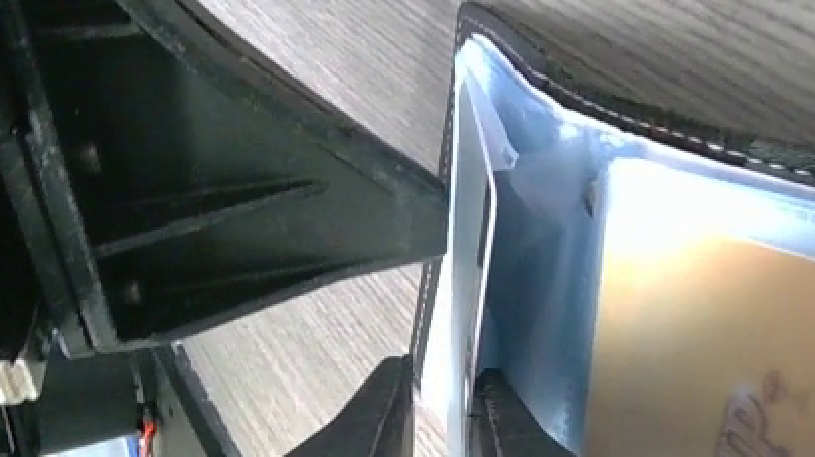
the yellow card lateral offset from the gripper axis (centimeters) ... right by 4.9
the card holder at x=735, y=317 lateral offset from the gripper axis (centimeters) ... right by 4.6
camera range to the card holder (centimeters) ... 11.9
